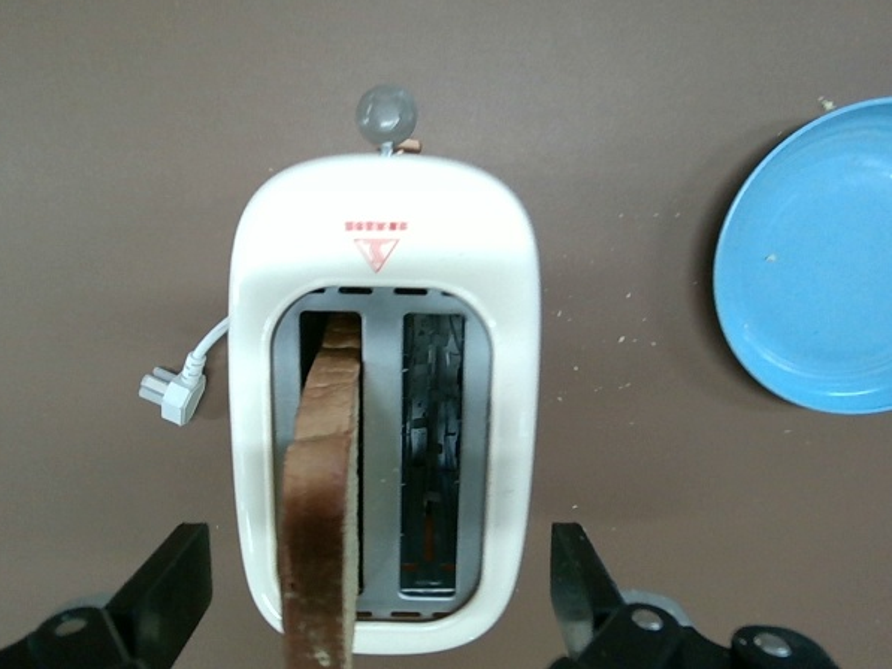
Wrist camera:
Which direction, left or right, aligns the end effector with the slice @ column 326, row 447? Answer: I'm going with left.
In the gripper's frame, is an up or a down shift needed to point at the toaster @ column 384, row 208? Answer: Move the gripper up.
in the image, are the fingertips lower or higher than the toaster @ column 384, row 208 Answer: In the image, the fingertips appear lower than the toaster @ column 384, row 208.
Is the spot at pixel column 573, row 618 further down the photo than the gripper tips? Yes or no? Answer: Yes.
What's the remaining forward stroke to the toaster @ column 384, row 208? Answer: 6.2cm ahead.
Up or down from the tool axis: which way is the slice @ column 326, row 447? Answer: It's up in the gripper's frame.
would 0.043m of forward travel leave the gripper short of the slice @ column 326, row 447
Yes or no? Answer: No
